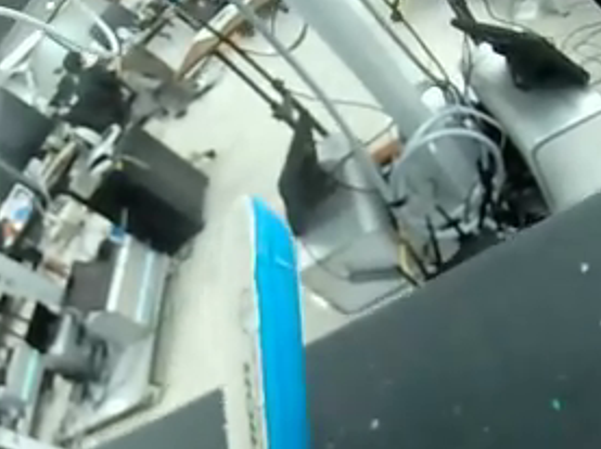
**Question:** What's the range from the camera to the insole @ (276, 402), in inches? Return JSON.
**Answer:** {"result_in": 3.6}

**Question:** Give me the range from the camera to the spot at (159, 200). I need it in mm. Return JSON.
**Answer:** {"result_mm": 2039}

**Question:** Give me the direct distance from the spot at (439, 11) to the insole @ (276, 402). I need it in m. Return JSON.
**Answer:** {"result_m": 2.279}

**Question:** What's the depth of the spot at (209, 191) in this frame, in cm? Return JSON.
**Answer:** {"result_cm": 237.5}

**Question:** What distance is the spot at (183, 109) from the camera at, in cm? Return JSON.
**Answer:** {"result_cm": 365.9}

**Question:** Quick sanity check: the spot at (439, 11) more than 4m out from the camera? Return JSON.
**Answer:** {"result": false}

